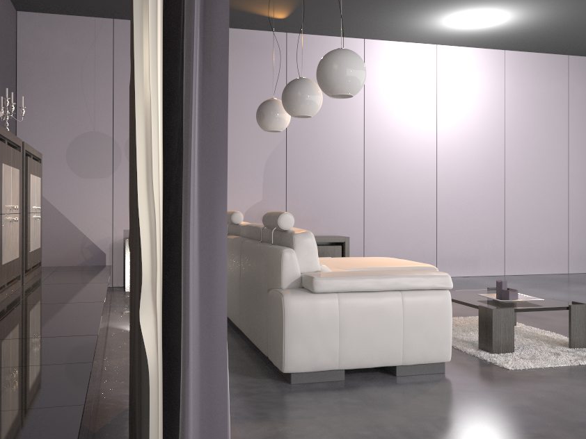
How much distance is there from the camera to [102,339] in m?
3.38

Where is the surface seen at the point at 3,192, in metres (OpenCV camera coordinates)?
(-1.75, -0.17, 3.70)

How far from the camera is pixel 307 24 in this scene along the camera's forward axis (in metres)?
7.04

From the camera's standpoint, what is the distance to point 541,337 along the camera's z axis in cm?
416

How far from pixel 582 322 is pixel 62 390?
316 cm

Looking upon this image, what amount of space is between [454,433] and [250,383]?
107 centimetres

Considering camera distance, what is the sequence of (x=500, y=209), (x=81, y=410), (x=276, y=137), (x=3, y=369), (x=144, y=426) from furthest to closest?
1. (x=500, y=209)
2. (x=276, y=137)
3. (x=3, y=369)
4. (x=81, y=410)
5. (x=144, y=426)

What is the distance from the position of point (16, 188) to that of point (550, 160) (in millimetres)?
6851

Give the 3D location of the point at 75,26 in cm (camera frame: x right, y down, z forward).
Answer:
(-239, -212, 672)

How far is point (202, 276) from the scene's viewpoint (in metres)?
1.40

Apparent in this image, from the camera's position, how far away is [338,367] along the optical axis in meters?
3.11

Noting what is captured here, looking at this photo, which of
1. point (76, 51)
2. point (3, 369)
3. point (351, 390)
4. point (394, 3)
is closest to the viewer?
point (3, 369)

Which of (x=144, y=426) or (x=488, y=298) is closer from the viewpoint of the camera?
(x=144, y=426)

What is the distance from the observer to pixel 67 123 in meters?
6.71

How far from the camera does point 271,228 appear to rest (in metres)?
3.69

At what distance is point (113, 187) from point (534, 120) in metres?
5.54

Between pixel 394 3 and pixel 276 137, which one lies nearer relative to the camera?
pixel 394 3

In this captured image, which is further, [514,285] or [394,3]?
[514,285]

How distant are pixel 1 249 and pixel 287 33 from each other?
4724mm

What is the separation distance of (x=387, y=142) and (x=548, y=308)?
4.23 m

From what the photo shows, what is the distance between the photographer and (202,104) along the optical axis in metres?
1.40

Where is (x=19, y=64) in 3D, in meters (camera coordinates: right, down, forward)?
(-2.94, -1.66, 6.58)

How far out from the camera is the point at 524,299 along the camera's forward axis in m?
4.08
